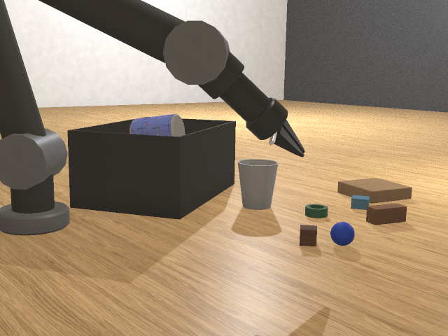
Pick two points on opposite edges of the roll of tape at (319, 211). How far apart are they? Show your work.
True span ~ 4.5 cm
Edges: (305, 211), (327, 211)
Span in the image = 327 - 305 = 22 px
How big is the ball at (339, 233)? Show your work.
True span ~ 4.1 cm
Edges: (330, 233), (354, 233)
Span in the image = 354 - 330 = 24 px
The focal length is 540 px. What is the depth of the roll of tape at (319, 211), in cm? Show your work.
Depth = focal length * true span / span in the image = 540 * 4.5 / 22 = 110.5 cm
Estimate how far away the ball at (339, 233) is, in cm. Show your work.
Depth = focal length * true span / span in the image = 540 * 4.1 / 24 = 92.2 cm
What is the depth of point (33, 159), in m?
0.967
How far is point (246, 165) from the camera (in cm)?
117.4
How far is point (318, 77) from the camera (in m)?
5.256
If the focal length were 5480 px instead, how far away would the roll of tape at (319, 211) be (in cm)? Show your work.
Depth = focal length * true span / span in the image = 5480 * 4.5 / 22 = 1120.9 cm
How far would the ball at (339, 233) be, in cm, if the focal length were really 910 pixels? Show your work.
Depth = focal length * true span / span in the image = 910 * 4.1 / 24 = 155.5 cm
